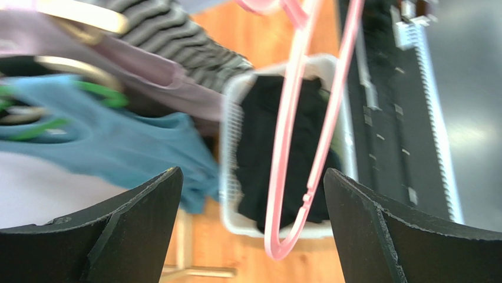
Input: how far till the fingertips are even with the white basket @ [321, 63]
In cm, please.
Output: 37.5 centimeters
Input: How far sideways must you move the gripper to be aligned with the white basket in cm?
Output: 13.3 centimeters to the right
